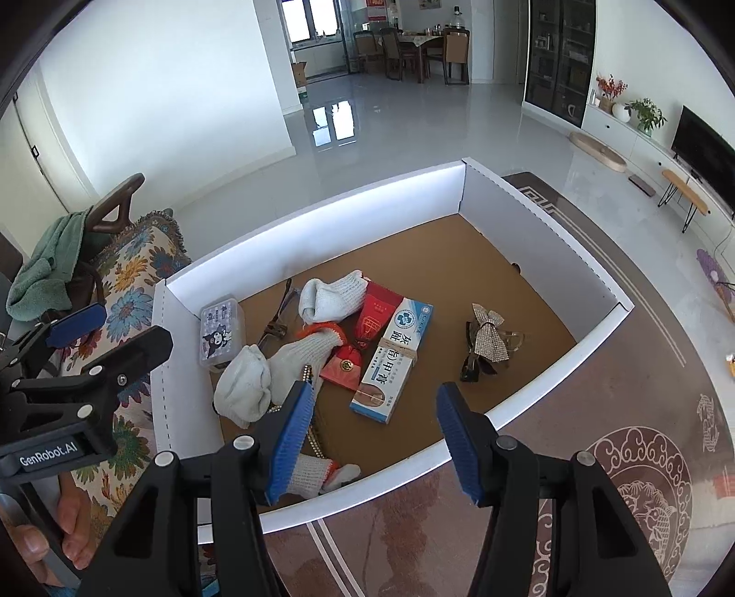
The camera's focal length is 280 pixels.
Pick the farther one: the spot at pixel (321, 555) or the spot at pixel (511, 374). The spot at pixel (511, 374)
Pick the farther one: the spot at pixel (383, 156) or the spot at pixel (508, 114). The spot at pixel (508, 114)
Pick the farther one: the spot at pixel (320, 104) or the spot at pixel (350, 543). The spot at pixel (320, 104)
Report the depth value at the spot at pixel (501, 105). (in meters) About 2.4 meters
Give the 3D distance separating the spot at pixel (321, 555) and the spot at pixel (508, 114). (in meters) About 3.4 meters
